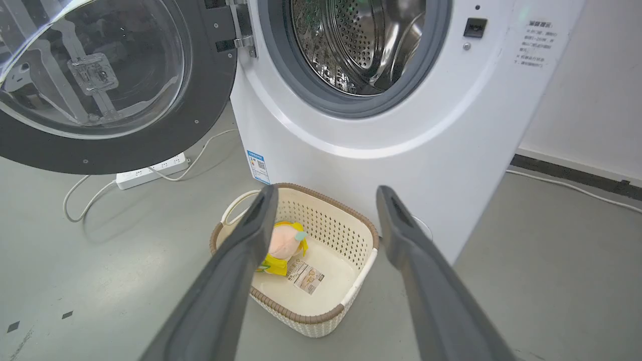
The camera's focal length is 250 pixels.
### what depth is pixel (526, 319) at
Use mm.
Depth: 472 millimeters.

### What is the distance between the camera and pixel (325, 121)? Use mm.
Around 519 millimeters.

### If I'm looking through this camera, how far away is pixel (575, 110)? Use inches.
About 26.1 inches from the camera.

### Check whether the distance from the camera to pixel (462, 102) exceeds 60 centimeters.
No.

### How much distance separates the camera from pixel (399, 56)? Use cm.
71.2 centimeters from the camera.

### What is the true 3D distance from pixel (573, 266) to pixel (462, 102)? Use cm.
Straight line: 54.0 centimeters.

